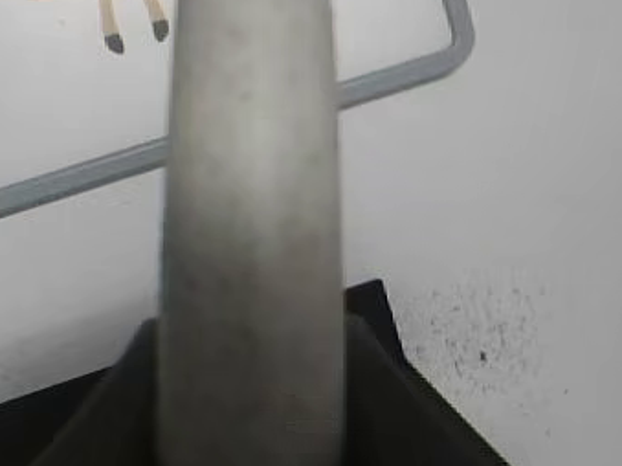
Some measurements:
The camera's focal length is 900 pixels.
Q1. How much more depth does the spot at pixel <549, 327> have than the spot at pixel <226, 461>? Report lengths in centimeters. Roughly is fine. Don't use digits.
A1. Twenty-five centimetres.

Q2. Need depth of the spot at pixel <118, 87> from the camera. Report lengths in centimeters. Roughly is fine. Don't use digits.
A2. Thirty centimetres.

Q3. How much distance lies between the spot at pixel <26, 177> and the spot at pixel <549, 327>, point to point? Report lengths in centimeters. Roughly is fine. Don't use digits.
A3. Nineteen centimetres.

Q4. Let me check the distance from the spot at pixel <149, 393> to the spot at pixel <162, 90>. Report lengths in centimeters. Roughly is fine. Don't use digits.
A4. Twenty-two centimetres.

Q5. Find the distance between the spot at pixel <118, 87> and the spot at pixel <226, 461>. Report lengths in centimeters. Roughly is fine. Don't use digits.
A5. Twenty-four centimetres.

